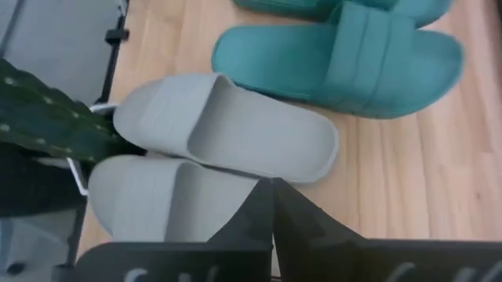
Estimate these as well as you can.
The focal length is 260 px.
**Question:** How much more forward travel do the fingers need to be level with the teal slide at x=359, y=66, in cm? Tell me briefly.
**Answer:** Around 14.8 cm to go.

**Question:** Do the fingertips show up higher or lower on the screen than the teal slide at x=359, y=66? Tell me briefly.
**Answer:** In the camera image, the fingertips appear lower than the teal slide at x=359, y=66.

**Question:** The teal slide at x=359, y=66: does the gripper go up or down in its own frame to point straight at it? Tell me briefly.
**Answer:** Move the gripper up.

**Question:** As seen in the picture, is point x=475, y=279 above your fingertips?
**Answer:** No.

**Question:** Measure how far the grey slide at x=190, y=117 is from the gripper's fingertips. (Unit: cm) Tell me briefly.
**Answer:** It measures 15.7 cm.

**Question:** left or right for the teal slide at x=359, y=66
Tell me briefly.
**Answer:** For the teal slide at x=359, y=66, it's right.

